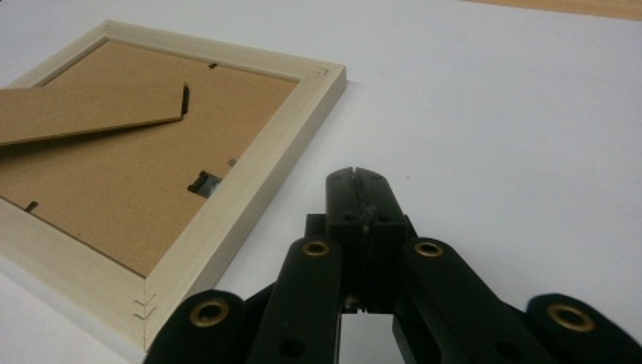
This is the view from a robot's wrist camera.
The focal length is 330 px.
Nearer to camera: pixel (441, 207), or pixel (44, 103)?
The closer one is pixel (441, 207).
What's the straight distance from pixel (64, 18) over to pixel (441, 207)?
Around 0.453m.
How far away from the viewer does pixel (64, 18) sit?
The camera is 0.372m from pixel (64, 18).
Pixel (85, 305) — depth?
Approximately 0.145m.
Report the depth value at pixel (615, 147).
It's 0.185m away.
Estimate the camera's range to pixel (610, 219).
That's 0.161m.
